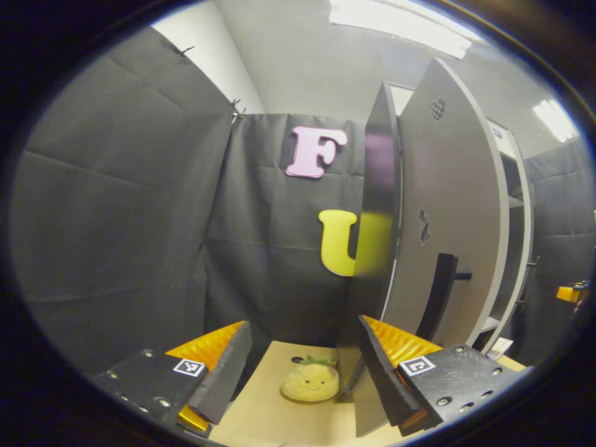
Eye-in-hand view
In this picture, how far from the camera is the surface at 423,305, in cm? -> 22.7 centimeters
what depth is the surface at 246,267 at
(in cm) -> 86.5 centimeters
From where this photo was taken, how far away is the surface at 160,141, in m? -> 0.540 meters
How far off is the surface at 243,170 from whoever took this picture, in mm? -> 954 millimeters
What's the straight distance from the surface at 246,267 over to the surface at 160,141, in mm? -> 712 millimeters
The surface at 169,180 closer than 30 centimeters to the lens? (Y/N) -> N
